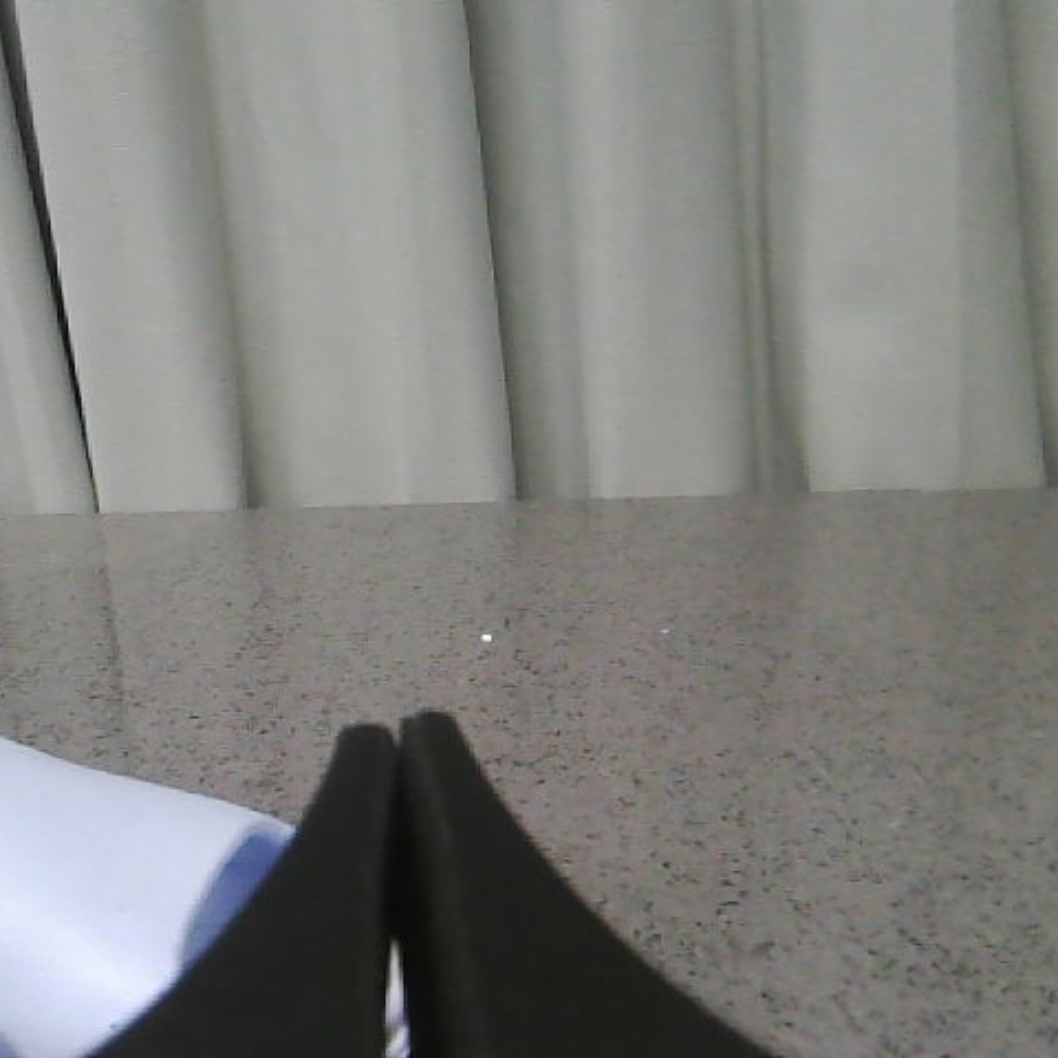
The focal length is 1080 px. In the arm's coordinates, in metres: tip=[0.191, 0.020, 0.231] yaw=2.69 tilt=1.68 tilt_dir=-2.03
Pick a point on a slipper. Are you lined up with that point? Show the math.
Slipper: pixel (12, 904)
Spot straight below the gripper: below the image
Gap right in the image: about -0.084 m
Gap up in the image: about 0.086 m
Image right, in the arm's axes = (cos(yaw), sin(yaw)) = (cos(2.69), sin(2.69)) = (-0.900, 0.436)
Image up, in the arm's axes = (-sin(yaw), cos(yaw)) = (-0.436, -0.900)
Move = gap right * image right + gap up * image up = -0.084 * (-0.900, 0.436) + 0.086 * (-0.436, -0.900) = (0.038, -0.114) m
Goal = tip + move = (0.191, 0.020) + (0.038, -0.114) = (0.229, -0.094) m
Length of the move = sqrt(0.038^2 + (-0.114)^2) = 0.120 m
Lined up (within 0.02 m)? 0.120 >= 0.02, so no
